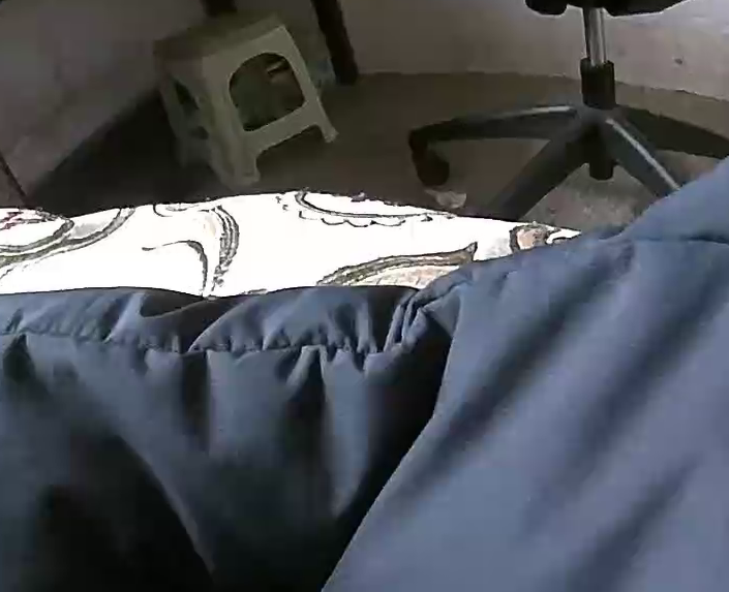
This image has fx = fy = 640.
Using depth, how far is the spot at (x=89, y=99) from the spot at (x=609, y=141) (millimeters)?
About 1032 millimeters, straight-line.

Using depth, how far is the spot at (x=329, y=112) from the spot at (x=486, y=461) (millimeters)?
About 1456 millimeters, straight-line.

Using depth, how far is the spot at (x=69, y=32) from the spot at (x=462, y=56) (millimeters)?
About 920 millimeters, straight-line.

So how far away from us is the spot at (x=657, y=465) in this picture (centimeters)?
10.0 centimeters.

